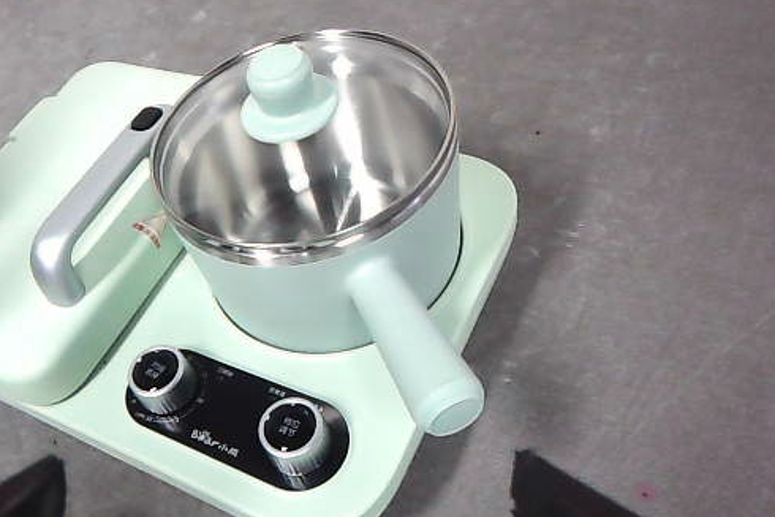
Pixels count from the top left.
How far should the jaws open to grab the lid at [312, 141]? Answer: About 103 mm, judging by the image.
